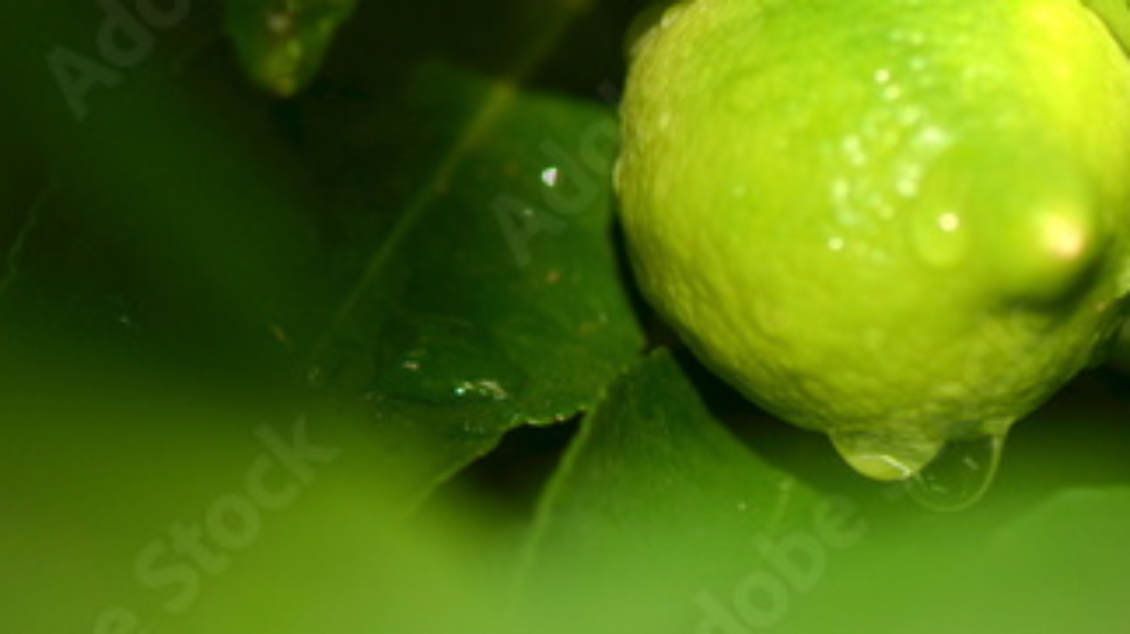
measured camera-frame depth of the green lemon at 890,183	23.4 cm
